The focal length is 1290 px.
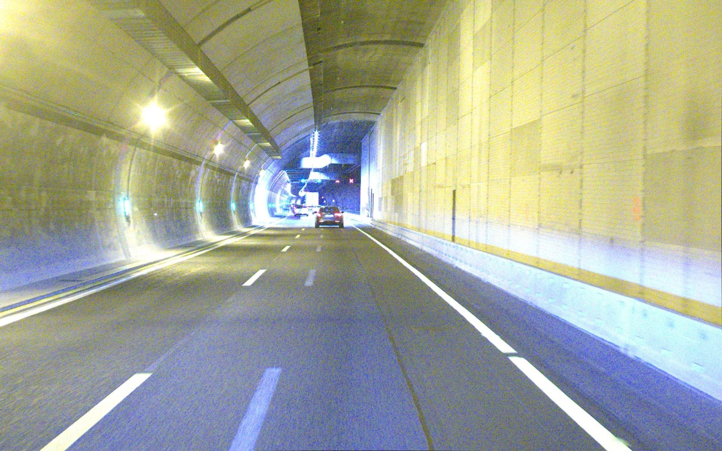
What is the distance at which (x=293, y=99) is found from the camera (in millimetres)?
62262

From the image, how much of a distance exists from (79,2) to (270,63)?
939 inches

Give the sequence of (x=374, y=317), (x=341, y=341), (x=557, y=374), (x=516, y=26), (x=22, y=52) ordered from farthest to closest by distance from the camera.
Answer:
(x=516, y=26) → (x=22, y=52) → (x=374, y=317) → (x=341, y=341) → (x=557, y=374)

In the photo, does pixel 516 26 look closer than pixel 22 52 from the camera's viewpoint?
No

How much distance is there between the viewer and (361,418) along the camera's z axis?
896 cm

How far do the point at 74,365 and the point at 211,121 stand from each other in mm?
34339

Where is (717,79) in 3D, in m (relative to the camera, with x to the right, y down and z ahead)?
(3.58, -1.40, 12.85)

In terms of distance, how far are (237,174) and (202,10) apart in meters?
38.5

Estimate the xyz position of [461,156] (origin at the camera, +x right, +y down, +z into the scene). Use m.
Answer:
(3.33, -2.06, 41.65)

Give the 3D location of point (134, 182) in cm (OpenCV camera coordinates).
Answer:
(-600, -103, 3456)

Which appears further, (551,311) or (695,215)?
(551,311)

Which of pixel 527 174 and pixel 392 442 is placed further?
pixel 527 174

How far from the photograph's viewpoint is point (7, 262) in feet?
68.8

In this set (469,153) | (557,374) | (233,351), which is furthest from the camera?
(469,153)

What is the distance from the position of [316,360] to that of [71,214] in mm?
15297

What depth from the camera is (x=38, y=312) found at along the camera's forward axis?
57.4ft

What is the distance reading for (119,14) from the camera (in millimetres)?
23892

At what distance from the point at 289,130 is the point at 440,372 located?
68935 mm

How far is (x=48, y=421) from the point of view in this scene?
350 inches

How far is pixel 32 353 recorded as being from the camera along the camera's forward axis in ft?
42.0

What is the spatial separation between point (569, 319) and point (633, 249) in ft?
4.02

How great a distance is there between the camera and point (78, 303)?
19059mm

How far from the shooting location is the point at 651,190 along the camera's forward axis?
15.7 m
